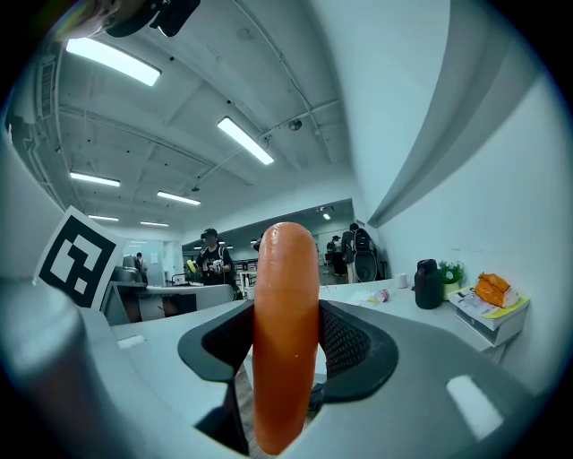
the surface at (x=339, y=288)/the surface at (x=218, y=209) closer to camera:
the surface at (x=339, y=288)
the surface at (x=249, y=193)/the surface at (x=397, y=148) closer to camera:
the surface at (x=397, y=148)
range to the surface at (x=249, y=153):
2.6 m
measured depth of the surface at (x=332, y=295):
0.9 m
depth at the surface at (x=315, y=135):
2.2 m
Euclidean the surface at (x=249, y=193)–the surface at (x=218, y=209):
1.4 m
